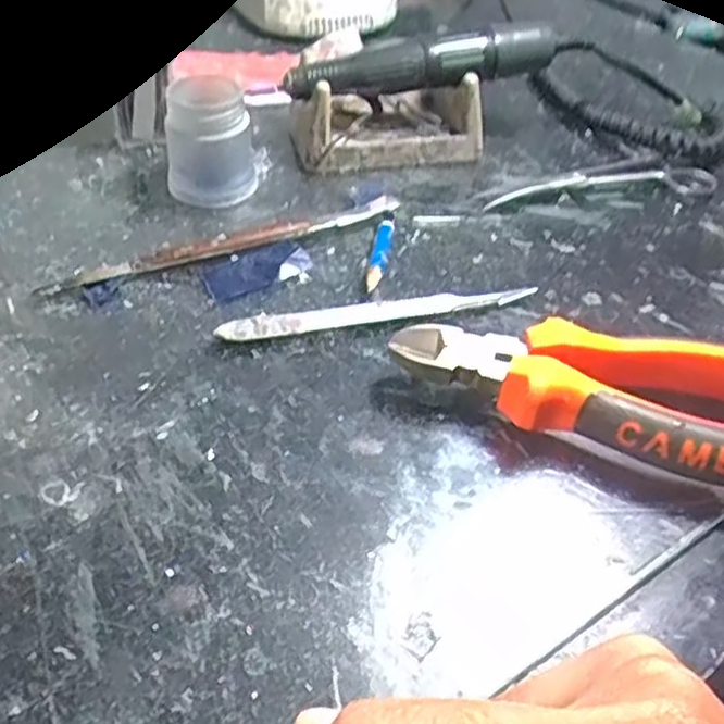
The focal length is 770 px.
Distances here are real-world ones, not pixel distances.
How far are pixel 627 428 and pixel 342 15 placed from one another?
1.261 ft

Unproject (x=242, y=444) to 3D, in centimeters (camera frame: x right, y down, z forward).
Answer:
(-4.3, 2.9, 27.7)

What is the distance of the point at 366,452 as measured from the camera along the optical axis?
10.90 inches

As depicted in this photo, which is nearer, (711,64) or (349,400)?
(349,400)

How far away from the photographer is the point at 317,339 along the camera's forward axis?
0.316m

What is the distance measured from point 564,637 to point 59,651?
14.7 cm

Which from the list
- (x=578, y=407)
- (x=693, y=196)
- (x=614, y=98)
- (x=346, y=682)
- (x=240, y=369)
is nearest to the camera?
(x=346, y=682)

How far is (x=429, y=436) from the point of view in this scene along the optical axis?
28.2cm

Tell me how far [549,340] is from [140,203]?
0.696ft

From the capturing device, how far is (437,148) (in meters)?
0.423

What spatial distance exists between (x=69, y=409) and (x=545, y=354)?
175 mm

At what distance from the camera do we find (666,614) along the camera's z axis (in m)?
0.238

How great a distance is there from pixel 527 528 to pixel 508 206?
0.193 meters

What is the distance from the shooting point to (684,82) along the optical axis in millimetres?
547

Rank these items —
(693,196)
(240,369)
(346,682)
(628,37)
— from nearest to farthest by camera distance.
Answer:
(346,682)
(240,369)
(693,196)
(628,37)

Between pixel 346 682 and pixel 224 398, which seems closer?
pixel 346 682

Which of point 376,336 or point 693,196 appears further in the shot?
point 693,196

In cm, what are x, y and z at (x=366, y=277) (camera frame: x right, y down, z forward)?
(0.2, -3.7, 34.0)

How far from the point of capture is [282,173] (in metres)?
0.412

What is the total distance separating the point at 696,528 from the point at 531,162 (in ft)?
0.800

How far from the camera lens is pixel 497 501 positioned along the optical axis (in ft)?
0.865

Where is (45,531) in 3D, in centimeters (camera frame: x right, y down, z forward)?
(-10.1, 5.4, 24.5)

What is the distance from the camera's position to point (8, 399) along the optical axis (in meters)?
0.282
